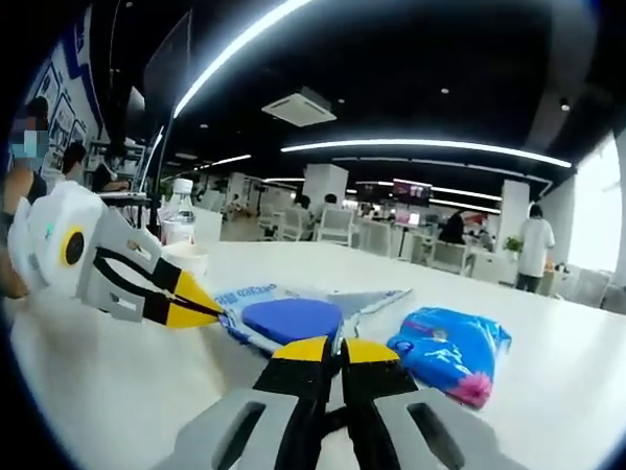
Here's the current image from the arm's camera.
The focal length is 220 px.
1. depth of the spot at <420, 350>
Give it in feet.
0.6 feet
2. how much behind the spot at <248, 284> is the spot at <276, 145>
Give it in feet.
14.7 feet
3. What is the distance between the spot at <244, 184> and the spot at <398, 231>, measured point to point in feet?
12.4 feet
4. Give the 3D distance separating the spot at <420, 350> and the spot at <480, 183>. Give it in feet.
17.9 feet
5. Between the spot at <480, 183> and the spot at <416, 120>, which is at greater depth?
The spot at <480, 183>
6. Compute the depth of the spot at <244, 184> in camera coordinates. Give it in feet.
16.9 feet
